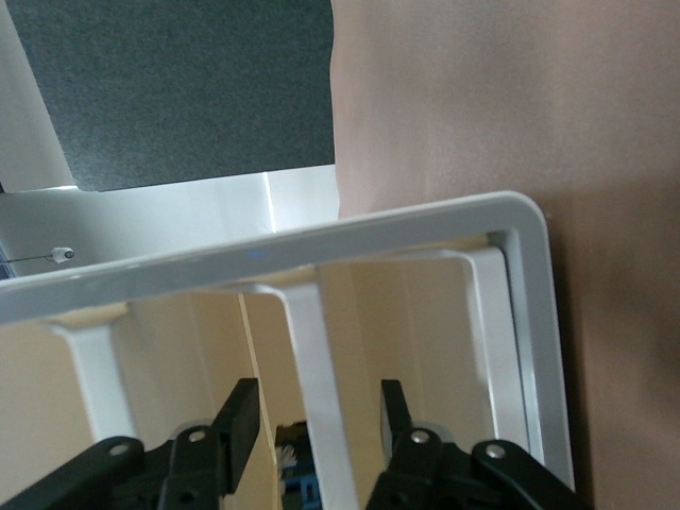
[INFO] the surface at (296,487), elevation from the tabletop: 10.9 centimetres
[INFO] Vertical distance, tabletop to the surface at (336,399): 8.8 centimetres
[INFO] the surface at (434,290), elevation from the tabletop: 3.5 centimetres
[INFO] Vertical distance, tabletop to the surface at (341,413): 8.7 centimetres
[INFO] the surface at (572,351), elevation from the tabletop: 0.0 centimetres
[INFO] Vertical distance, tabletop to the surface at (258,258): 10.6 centimetres
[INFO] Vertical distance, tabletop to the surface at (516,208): 1.9 centimetres
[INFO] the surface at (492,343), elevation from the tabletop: 2.8 centimetres
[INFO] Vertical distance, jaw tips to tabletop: 9.4 centimetres
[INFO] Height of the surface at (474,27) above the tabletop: 0.0 centimetres
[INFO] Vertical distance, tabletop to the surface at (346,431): 8.6 centimetres
